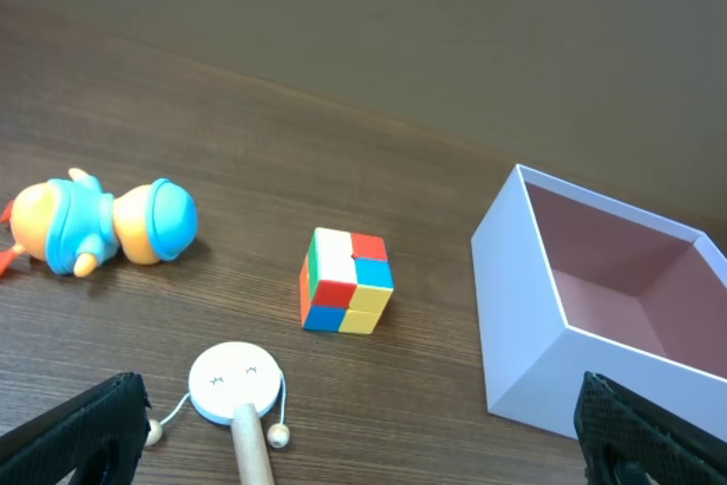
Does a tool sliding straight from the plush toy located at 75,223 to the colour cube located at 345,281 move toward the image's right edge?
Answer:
yes
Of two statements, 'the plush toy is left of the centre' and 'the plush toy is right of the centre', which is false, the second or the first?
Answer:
the second
